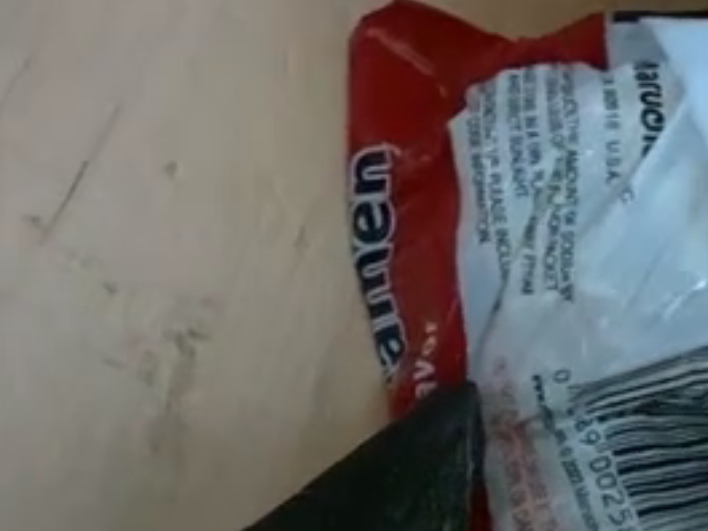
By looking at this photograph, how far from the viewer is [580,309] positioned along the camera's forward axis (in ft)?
0.340

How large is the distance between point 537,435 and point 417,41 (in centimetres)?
5.6

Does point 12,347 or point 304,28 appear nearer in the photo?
point 12,347

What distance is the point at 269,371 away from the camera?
0.327 ft

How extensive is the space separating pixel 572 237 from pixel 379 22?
4.1cm

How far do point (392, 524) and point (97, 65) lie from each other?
7.1cm

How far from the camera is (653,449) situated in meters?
0.098

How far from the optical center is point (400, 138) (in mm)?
119

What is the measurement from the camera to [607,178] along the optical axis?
10.6 cm

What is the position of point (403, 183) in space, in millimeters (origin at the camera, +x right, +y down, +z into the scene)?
(7, -11, 117)

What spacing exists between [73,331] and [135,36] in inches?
1.56

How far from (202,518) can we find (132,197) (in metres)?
0.039

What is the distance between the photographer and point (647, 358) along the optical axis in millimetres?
100

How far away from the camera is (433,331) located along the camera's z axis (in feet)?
0.353

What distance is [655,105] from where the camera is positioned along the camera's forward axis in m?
0.107

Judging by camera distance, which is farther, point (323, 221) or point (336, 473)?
point (323, 221)

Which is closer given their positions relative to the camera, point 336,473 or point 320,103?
point 336,473

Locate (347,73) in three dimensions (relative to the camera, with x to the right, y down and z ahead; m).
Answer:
(-0.001, -0.026, 0.120)

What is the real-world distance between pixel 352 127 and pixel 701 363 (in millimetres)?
55

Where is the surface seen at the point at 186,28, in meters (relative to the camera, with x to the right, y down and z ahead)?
(-0.021, -0.030, 0.116)

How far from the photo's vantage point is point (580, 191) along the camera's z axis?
0.107 meters
